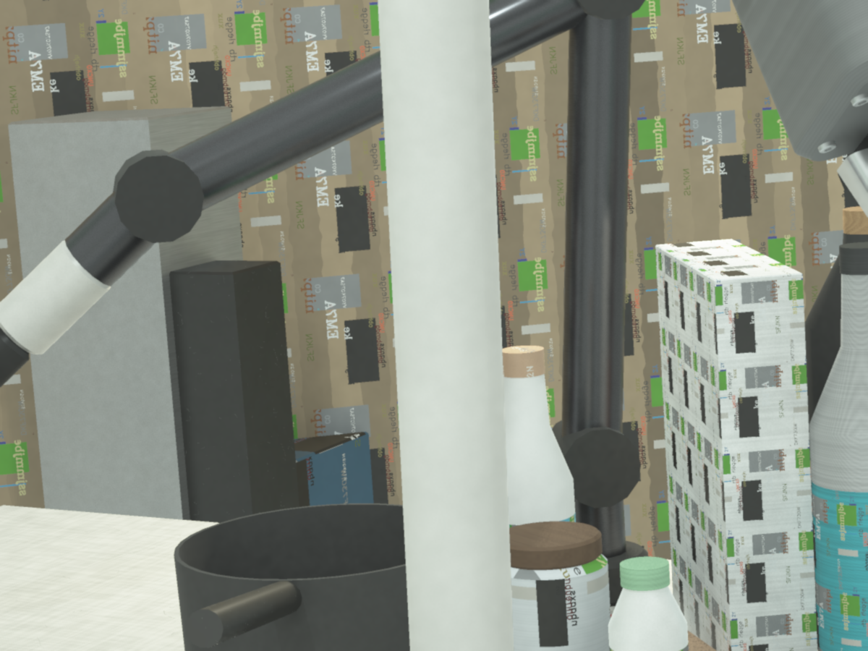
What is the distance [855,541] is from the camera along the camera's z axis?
4.426 ft

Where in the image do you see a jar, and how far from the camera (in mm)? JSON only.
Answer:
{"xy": [559, 587], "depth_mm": 1350}

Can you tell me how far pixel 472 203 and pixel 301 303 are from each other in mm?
2817

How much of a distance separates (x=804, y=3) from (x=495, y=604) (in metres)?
0.523

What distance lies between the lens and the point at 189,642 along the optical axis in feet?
4.678

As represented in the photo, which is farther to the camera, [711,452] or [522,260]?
[522,260]

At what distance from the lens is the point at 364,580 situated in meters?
1.362

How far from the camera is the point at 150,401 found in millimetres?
3425

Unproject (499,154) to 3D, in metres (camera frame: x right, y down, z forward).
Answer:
(0.117, -0.305, 3.816)

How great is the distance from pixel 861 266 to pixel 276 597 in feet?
1.370

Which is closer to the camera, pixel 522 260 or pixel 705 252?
pixel 705 252

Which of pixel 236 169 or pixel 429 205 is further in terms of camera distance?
pixel 236 169

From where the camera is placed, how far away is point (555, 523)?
4.622 ft

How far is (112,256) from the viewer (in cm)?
151.7

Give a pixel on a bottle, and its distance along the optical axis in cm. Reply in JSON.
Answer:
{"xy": [647, 610], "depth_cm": 129.0}

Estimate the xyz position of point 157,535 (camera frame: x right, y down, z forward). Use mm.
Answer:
(-254, 193, 1969)

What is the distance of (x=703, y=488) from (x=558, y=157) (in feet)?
7.991

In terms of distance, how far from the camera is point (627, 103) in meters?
1.622

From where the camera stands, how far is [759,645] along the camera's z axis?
1387mm
